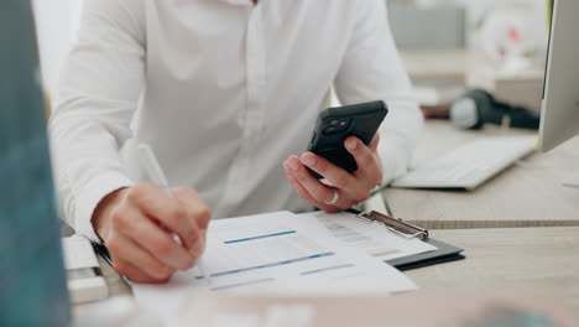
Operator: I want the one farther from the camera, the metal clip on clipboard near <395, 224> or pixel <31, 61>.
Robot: The metal clip on clipboard near <395, 224>
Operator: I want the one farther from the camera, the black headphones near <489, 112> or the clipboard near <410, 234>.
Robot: The black headphones
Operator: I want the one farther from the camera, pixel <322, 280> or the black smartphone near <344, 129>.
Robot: The black smartphone near <344, 129>
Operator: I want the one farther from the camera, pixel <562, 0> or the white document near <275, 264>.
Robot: Pixel <562, 0>
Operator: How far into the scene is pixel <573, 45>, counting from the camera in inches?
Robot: Roughly 42.1 in
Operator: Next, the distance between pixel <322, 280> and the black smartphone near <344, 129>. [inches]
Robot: Roughly 7.5 in
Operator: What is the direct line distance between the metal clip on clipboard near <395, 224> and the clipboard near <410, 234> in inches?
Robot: Roughly 1.3 in
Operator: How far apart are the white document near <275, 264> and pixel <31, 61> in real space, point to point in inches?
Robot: Roughly 12.6 in
